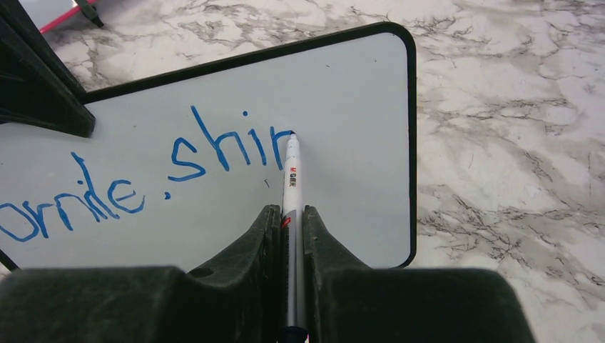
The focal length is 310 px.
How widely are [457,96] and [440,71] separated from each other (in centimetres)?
4.1

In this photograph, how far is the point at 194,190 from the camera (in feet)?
0.674

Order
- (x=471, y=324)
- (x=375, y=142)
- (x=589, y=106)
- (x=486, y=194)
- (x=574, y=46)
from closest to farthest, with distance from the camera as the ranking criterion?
(x=471, y=324), (x=375, y=142), (x=486, y=194), (x=589, y=106), (x=574, y=46)

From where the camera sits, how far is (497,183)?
1.113 ft

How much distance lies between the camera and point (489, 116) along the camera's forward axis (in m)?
0.372

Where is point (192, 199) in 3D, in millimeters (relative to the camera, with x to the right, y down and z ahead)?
(-76, 17, 208)

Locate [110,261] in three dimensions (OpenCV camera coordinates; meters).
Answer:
(-0.142, 0.065, 0.225)

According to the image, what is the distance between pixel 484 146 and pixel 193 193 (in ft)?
1.062

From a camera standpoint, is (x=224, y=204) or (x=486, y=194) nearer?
(x=224, y=204)

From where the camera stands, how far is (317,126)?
0.196m

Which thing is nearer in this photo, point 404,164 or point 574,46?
point 404,164

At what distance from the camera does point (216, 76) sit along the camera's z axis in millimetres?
172

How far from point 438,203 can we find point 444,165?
0.046 meters

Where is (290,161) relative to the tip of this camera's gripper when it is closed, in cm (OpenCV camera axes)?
(-0.3, -2.6, 2.1)

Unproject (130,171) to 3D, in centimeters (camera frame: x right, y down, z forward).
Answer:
(-10.9, -0.1, 19.3)

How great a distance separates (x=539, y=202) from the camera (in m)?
0.329

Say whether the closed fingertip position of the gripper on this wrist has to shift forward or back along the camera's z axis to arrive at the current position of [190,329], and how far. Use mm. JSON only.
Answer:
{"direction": "back", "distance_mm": 117}

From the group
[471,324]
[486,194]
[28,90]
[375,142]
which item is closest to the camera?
[471,324]

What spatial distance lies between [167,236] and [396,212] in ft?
0.566

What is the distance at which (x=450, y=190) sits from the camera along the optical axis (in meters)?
0.338

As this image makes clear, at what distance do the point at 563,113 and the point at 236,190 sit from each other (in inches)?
15.84

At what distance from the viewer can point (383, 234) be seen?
252 mm

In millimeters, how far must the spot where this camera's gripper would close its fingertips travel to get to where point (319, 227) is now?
37

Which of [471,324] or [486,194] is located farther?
[486,194]

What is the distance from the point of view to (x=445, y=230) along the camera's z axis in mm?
322

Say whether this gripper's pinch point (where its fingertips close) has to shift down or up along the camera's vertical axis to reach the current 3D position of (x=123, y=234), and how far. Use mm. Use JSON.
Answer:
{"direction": "down", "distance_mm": 23}

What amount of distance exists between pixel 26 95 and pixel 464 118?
1.311 ft
